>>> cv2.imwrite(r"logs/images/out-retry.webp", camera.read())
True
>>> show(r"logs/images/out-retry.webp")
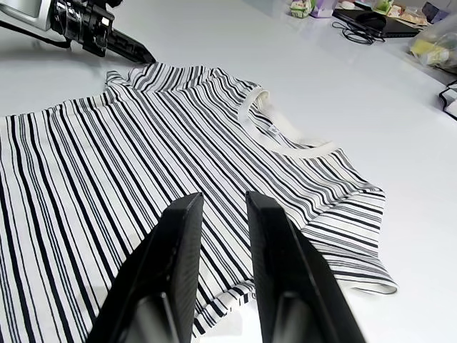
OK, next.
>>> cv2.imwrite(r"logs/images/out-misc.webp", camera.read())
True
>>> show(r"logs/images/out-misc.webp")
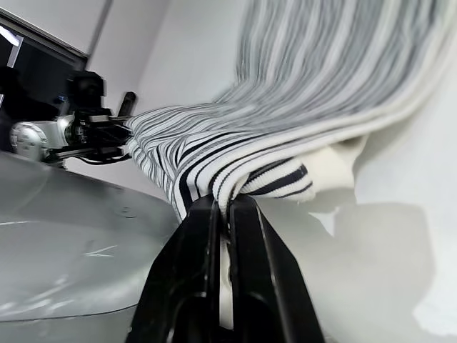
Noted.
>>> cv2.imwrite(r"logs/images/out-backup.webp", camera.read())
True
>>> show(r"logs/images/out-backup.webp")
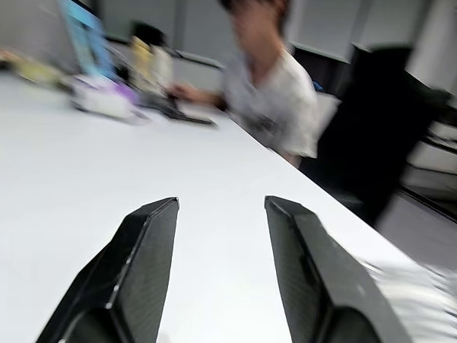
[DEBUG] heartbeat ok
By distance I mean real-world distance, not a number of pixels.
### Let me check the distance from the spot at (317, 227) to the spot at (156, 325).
0.058 metres

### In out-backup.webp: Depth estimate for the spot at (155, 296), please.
0.068 metres

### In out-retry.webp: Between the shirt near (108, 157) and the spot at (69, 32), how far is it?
0.206 metres

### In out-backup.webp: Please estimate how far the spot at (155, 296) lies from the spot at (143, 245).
0.019 metres

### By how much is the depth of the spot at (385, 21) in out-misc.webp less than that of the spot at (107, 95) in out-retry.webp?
0.155 metres

